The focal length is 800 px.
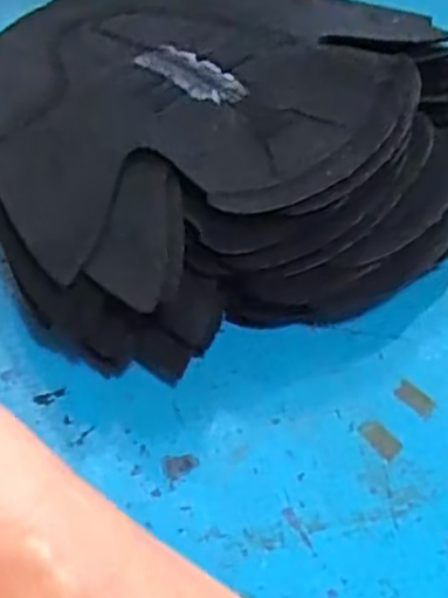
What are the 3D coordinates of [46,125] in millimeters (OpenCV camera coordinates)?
(-68, -66, 298)

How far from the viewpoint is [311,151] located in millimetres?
282

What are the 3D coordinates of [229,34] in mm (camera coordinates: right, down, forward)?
(2, -107, 331)

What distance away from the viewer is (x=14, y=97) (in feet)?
1.01

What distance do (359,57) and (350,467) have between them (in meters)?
0.15

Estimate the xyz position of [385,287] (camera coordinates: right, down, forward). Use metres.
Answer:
(0.057, -0.004, 0.297)

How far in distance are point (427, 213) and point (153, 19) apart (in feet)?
0.48

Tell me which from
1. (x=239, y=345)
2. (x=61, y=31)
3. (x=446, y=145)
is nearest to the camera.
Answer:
(x=239, y=345)

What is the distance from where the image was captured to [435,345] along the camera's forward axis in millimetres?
294

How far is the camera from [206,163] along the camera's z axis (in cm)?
27.9

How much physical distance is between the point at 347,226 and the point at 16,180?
11.7cm

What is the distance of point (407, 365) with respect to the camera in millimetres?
288

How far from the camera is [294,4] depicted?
35.0cm

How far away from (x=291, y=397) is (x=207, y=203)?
7.2 centimetres

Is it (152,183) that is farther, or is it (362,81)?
(362,81)

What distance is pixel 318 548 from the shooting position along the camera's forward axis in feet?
0.79

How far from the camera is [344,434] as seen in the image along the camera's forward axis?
0.878 ft

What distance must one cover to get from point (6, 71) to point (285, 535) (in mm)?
216

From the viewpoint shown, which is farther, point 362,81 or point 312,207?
point 362,81

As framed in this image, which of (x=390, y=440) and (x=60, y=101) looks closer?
(x=390, y=440)

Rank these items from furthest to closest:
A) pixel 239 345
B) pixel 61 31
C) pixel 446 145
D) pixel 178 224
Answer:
pixel 61 31 → pixel 446 145 → pixel 239 345 → pixel 178 224

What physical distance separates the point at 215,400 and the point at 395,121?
117 millimetres

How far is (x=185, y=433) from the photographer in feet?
0.87
